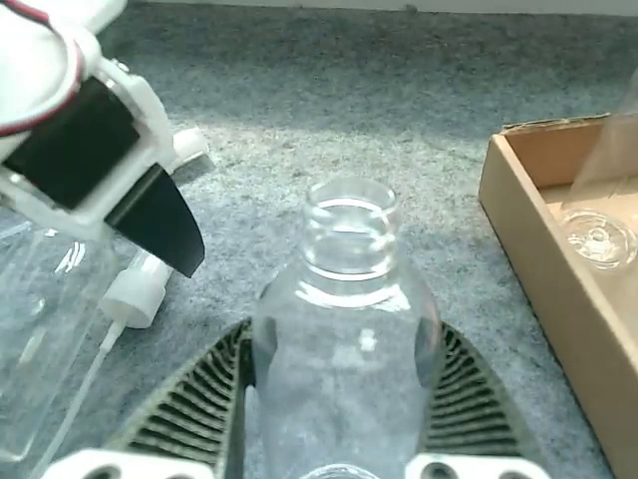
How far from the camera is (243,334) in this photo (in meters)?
0.116

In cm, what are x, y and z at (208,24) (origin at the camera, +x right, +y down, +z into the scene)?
(-10.3, -18.2, 38.0)

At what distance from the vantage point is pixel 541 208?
0.185 metres

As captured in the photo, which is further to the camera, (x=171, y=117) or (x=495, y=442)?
(x=171, y=117)

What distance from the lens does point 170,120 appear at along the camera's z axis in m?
0.299

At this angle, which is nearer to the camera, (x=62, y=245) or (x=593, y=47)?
(x=62, y=245)

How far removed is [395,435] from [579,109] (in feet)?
0.868

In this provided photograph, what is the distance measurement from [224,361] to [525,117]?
0.259m

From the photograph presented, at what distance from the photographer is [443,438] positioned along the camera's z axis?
0.087 m

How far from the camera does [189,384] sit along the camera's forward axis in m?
0.094

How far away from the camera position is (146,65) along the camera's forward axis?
0.343 meters

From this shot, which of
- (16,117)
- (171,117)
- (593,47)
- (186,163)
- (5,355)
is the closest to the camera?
(16,117)

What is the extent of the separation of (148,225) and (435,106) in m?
0.218

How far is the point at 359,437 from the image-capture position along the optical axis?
112 mm

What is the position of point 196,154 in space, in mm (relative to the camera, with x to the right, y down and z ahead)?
(-79, -50, 264)

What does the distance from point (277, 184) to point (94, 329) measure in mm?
118

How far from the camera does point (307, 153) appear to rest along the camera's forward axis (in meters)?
0.274

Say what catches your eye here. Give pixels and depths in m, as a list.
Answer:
- brown cardboard box [538,259]: 0.189 m
